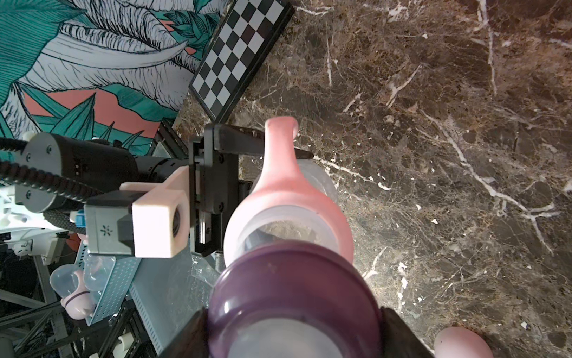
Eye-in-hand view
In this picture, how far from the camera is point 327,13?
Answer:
44.8 centimetres
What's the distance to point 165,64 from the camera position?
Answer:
63.1 centimetres
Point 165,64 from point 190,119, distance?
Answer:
14.2 centimetres
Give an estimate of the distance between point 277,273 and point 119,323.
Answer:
97.1 centimetres
